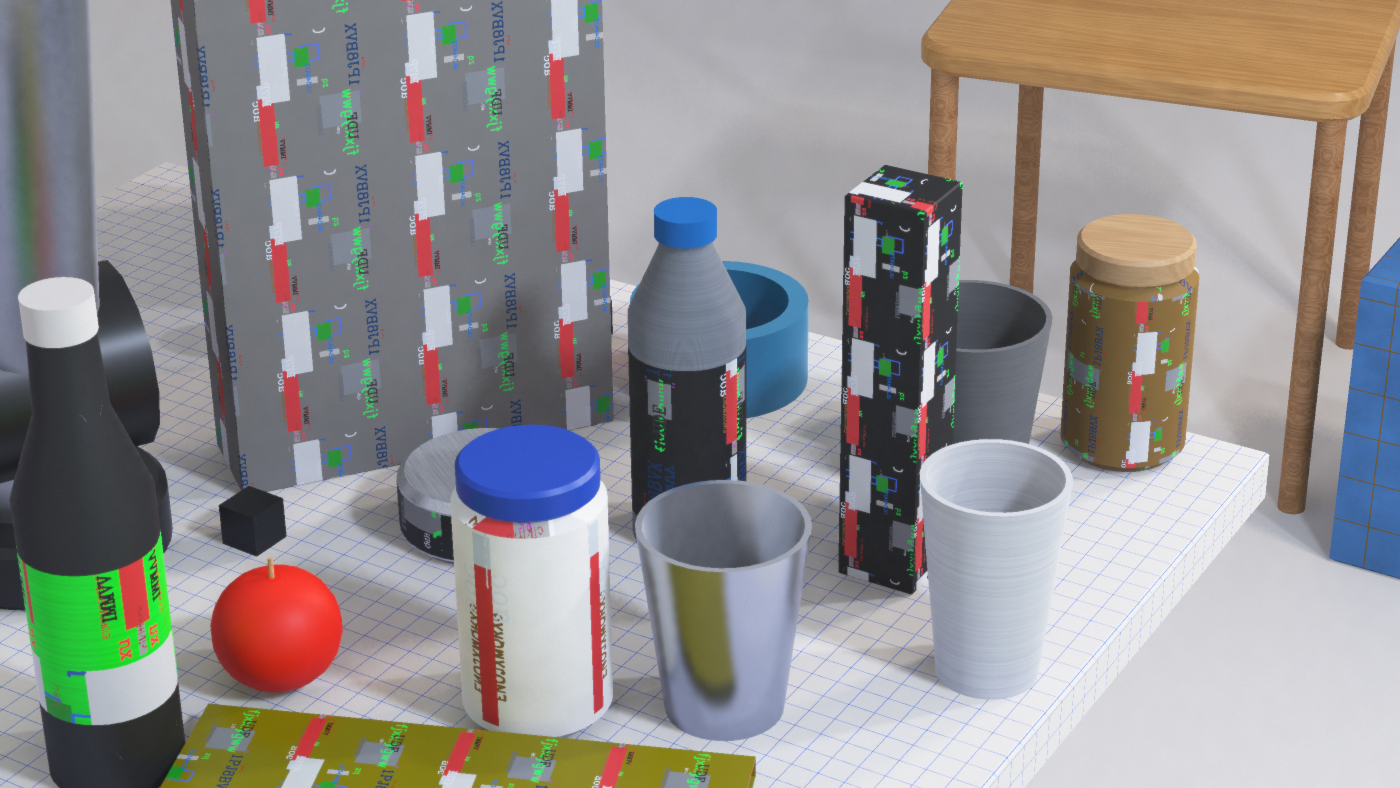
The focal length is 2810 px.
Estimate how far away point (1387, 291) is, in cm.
262.4
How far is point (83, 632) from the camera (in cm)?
117.9
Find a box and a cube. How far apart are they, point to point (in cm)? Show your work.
Box: pixel (895, 366), depth ≈ 130.6 cm
Cube: pixel (252, 521), depth ≈ 138.6 cm
Offset in the image plane ≈ 32.0 cm
Depth offset = 138.6 - 130.6 = 8.0 cm
Total distance = √(offset in the image plane² + depth offset²) = √(32.0² + 8.0²) = 33.0 cm
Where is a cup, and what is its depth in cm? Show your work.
Position in the image: (723, 610)
Edge pixels: (691, 735), (730, 480)
Size in pixels = √((730 - 691)² + (735 - 480)²) = 258 px
Actual size ≈ 11.5 cm
Distance from the camera = focal length · actual size / size in pixels = 2810 · 11.5 / 258 = 125.3 cm
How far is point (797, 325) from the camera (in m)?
1.51
